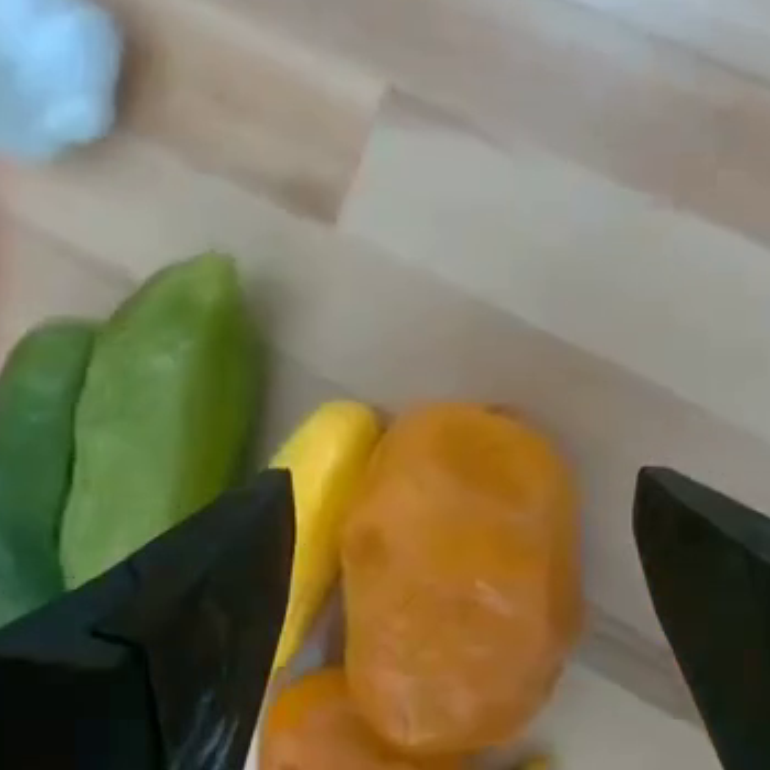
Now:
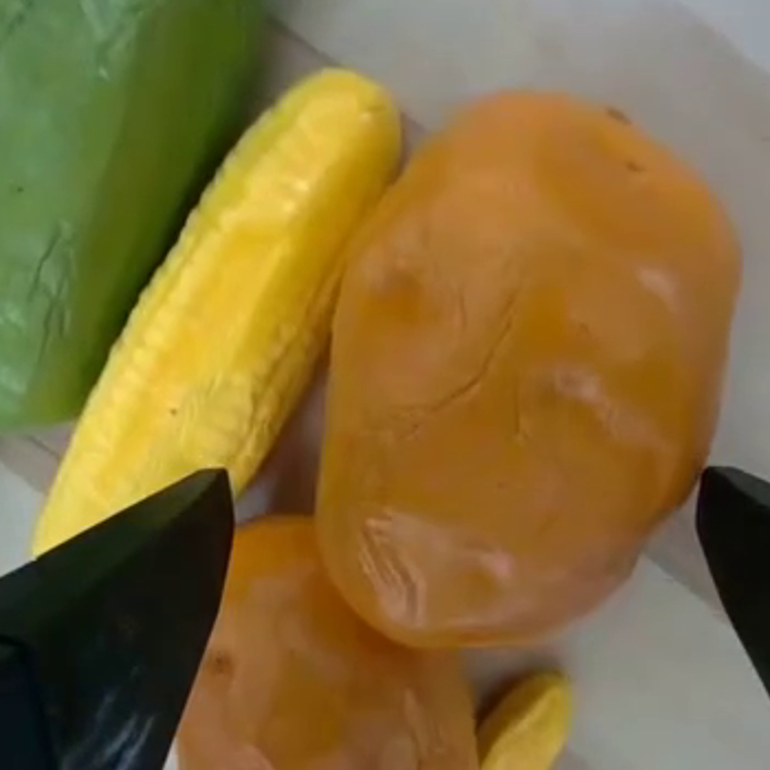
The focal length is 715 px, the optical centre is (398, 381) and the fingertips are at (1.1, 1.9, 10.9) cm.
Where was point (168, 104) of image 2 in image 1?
[209, 434]
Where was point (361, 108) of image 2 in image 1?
[347, 422]
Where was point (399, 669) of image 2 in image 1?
[406, 766]
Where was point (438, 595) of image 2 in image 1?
[424, 721]
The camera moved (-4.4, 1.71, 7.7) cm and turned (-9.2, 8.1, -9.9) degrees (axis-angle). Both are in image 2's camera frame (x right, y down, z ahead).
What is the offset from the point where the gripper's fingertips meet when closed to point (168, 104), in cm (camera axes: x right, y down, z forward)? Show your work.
Match in image 1: (209, 434)
Lens distortion: small
With the camera's turn undone = (209, 434) rotated by (9.2, -8.1, 9.9) degrees = (98, 275)
Parallax in y = 275 − 104 = 171 px
Pixels from centre = 275 − 381 = -106 px
Depth = (focal length × move down − pixels from centre × move ahead) ÷ parallax = (715 × 1.71 − (-106) × 7.7) ÷ 171 = (1222.65 − (-816.2)) ÷ 171 = 2038.85 ÷ 171 = 11.9 cm
Right of the camera = (x − centre x) × depth ÷ focal length = (168 − 398) × 11.9 ÷ 715 = -3.8 cm
Down from the camera = (y − centre y) × depth ÷ focal length = (104 − 381) × 11.9 ÷ 715 = -4.6 cm
From the fingertips = (right, down, depth) − fingertips = (-3.8, -4.6, 11.9) − (1.1, 1.9, 10.9) = (-4.9, -6.5, 1.0) cm
Between the fingers? no
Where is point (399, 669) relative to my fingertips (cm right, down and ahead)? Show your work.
Match in image 1: (406, 766)
Lens distortion: small
With the camera's turn undone = (406, 766) rotated by (9.2, -8.1, 9.9) degrees = (254, 621)
Parallax in x = 254 − 399 = -145 px
Pixels from centre = 254 − 398 = -144 px
Depth = (focal length × move right − pixels from centre × move ahead) ÷ parallax = (715 × (-4.4) − (-144) × 7.7) ÷ (-145) = (-3146 − (-1108.8)) ÷ (-145) = -2037.2 ÷ (-145) = 14.0 cm
Right of the camera = (x − centre x) × depth ÷ focal length = (399 − 398) × 14.0 ÷ 715 = 0.0 cm
Down from the camera = (y − centre y) × depth ÷ focal length = (669 − 381) × 14.0 ÷ 715 = 5.6 cm
From the fingertips = (right, down, depth) − fingertips = (0.0, 5.6, 14.0) − (1.1, 1.9, 10.9) = (-1.1, 3.7, 3.1) cm
Between the fingers? no
